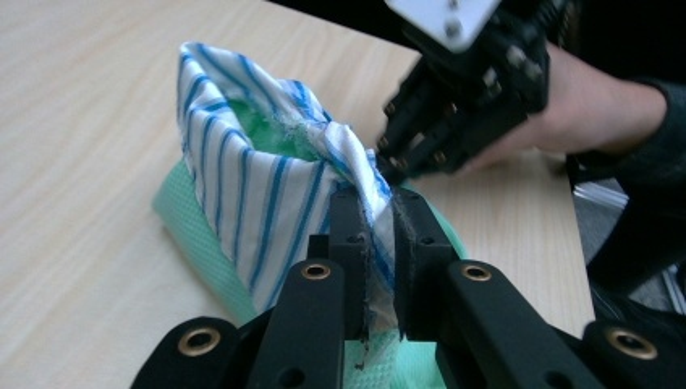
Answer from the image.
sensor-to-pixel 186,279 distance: 18.9cm
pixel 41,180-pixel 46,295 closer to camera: pixel 46,295
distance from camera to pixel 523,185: 28.8cm
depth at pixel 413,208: 9.3cm
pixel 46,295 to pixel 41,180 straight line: 7.7cm
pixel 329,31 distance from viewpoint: 38.2cm
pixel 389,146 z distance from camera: 21.4cm
